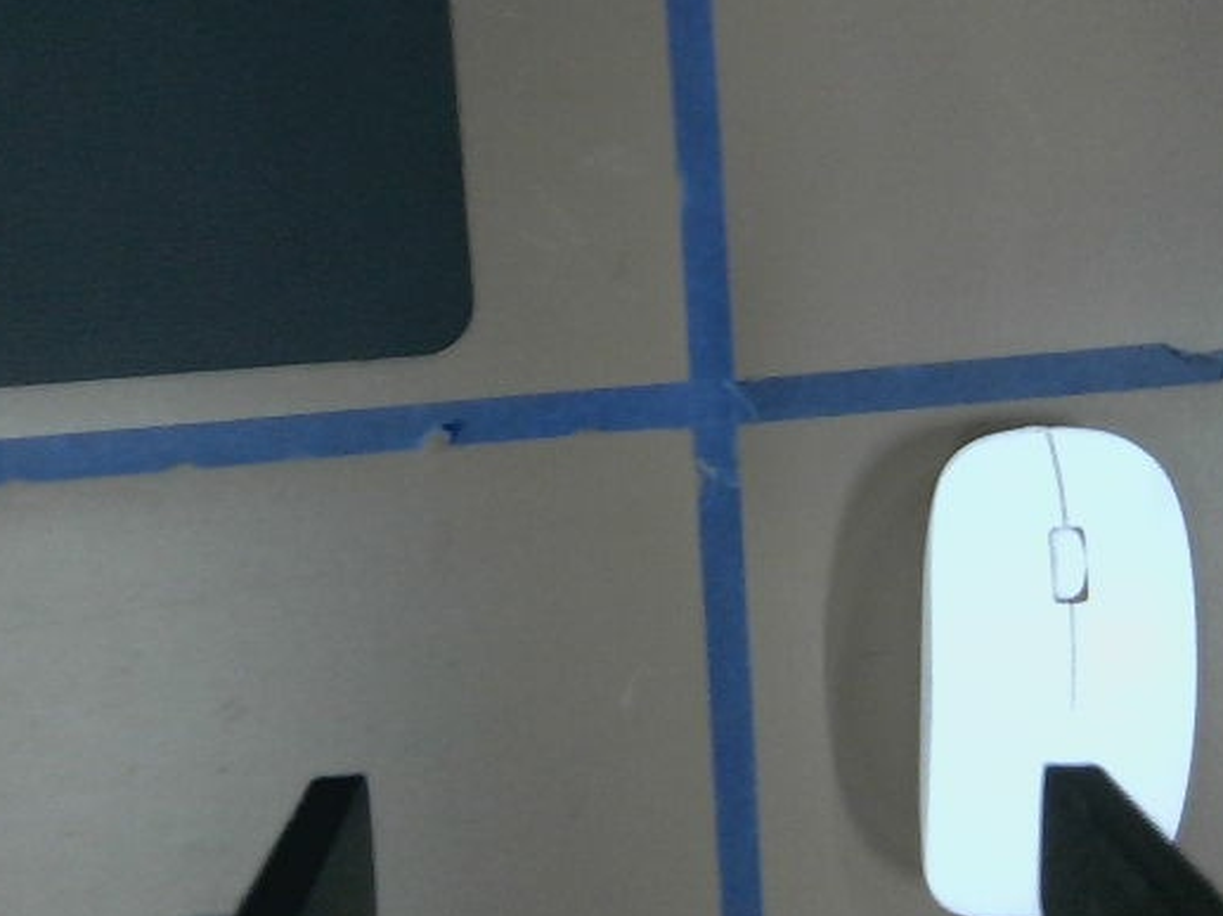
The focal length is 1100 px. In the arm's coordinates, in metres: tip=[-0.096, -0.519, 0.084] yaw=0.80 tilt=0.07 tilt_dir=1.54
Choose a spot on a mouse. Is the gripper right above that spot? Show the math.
Mouse: pixel (1056, 552)
Where the gripper would land: (652, 627)
Offset right in the picture ~ 0.084 m
Offset up in the picture ~ 0.019 m
Picture right, in the arm's axes = (cos(yaw), sin(yaw)) = (cos(0.80), sin(0.80)) = (0.697, 0.717)
Picture up, in the arm's axes = (-sin(yaw), cos(yaw)) = (-0.717, 0.697)
Move = offset right * picture right + offset up * picture up = 0.084 * (0.697, 0.717) + 0.019 * (-0.717, 0.697) = (0.045, 0.073) m
Target = tip + move = (-0.096, -0.519) + (0.045, 0.073) = (-0.051, -0.446) m
Distance to move = sqrt(0.045**2 + 0.073**2) = 0.086 m
Lined up (within 0.02 m)? 0.086 >= 0.02, so no
